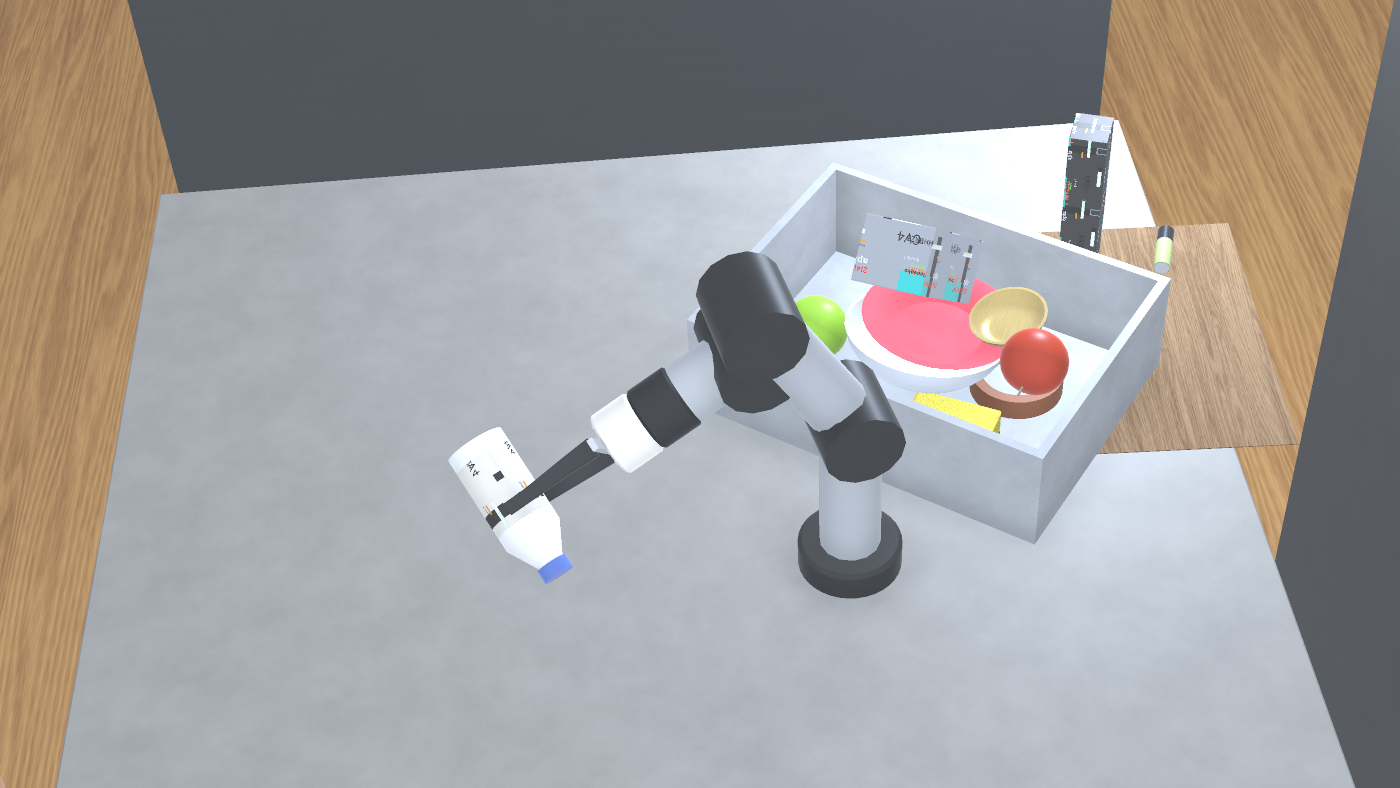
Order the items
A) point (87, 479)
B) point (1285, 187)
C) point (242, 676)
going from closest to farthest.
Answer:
point (242, 676), point (87, 479), point (1285, 187)

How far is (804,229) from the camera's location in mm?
2351

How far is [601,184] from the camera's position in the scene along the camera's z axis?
2.563 metres

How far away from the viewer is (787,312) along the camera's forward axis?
181.2 centimetres

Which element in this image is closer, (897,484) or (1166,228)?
(897,484)

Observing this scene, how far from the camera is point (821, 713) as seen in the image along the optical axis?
1982 millimetres

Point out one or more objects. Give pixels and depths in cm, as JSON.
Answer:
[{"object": "bowl", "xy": [1007, 314], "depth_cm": 224.1}, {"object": "battery", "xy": [1163, 249], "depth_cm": 240.4}]

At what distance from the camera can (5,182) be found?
4.083m

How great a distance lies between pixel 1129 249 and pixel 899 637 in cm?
63.0

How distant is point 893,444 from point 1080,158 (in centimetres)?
51.5

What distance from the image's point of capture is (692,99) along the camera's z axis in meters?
2.699

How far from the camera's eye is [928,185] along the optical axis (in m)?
2.535

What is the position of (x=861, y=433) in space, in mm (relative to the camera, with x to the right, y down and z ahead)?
(145, 35, 1933)

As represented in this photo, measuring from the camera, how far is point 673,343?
2.355 meters

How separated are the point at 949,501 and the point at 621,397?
0.411m

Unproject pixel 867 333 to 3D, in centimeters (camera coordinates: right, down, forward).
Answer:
(17.7, -6.4, 227.5)

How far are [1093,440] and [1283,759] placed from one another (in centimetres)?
39.6

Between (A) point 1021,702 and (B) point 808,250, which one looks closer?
(A) point 1021,702
